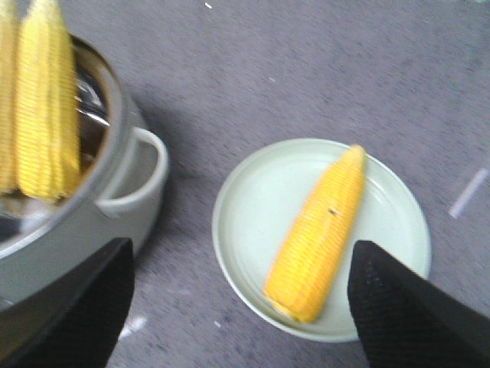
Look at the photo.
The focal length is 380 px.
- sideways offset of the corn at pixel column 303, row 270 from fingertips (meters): 0.05 to the right
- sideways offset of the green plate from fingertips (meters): 0.02 to the right
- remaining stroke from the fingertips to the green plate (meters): 0.26
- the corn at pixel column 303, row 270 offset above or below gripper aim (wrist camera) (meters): 0.12 down
